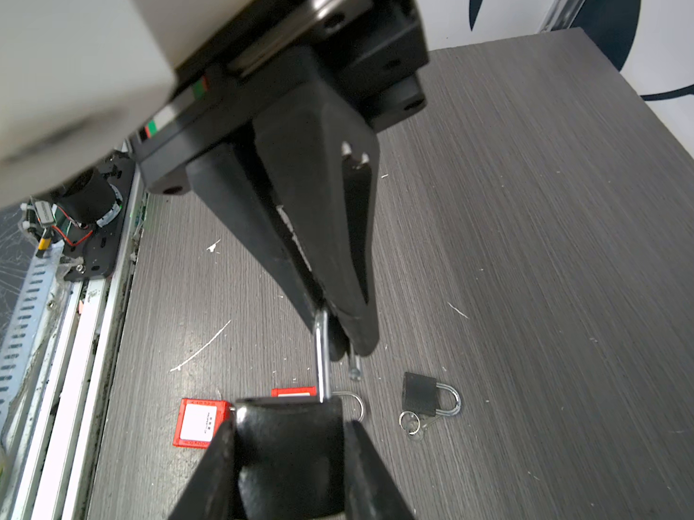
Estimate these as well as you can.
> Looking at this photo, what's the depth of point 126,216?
It's about 0.391 m away.
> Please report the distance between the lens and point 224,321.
Approximately 0.344 m.
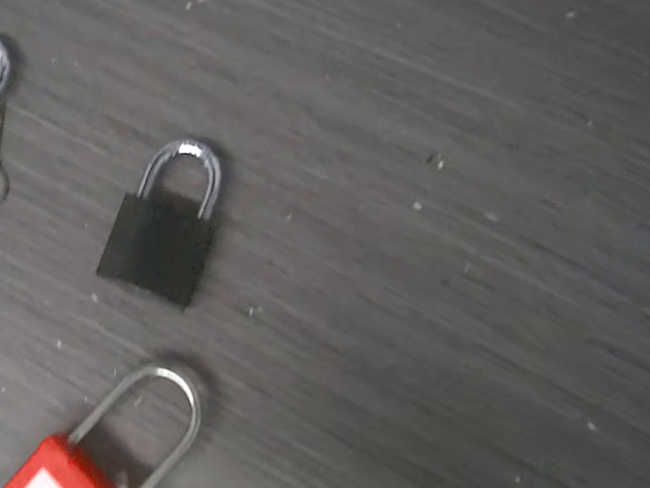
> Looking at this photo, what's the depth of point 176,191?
It's about 0.200 m away.
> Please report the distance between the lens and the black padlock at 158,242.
Approximately 0.187 m.
